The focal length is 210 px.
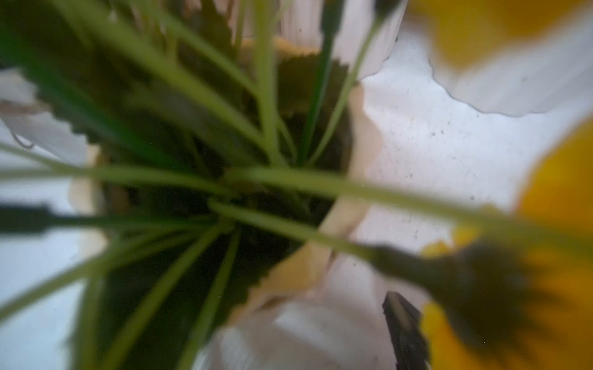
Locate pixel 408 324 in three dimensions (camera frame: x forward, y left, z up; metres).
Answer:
(0.081, -0.041, -0.048)

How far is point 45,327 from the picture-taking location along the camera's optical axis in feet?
0.363

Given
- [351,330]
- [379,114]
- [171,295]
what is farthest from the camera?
[379,114]

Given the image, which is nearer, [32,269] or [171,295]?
[171,295]

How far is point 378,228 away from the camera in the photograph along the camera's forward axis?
0.123 meters

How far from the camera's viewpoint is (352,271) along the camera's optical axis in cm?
11.5

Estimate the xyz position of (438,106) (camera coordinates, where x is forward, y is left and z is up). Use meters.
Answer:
(0.155, -0.099, 0.051)

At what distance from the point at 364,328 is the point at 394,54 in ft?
0.607

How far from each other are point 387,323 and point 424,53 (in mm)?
184

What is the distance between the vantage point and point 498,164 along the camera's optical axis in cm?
13.6

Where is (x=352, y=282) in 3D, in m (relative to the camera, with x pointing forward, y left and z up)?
(0.113, -0.029, -0.048)

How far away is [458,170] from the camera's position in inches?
5.33

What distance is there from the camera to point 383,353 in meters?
0.101

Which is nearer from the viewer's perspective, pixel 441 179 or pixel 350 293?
pixel 350 293

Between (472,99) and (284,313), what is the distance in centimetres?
17.9

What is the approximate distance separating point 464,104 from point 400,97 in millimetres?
42

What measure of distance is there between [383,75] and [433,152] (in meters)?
0.068

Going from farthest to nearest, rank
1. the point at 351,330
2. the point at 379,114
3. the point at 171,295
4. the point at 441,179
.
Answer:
1. the point at 379,114
2. the point at 441,179
3. the point at 351,330
4. the point at 171,295

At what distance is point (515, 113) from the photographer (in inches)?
5.90

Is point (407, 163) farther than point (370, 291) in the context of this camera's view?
Yes

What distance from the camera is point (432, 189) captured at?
131mm

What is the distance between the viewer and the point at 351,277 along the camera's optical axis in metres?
0.114

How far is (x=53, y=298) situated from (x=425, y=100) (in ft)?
0.869
